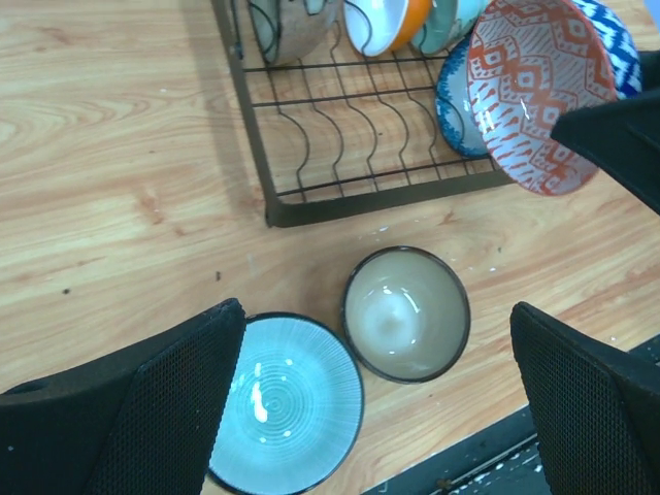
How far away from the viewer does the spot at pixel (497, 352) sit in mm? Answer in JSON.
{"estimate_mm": 428}
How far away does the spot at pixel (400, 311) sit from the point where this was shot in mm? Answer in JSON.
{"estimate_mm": 406}
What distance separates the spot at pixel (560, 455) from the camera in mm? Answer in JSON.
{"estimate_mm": 103}
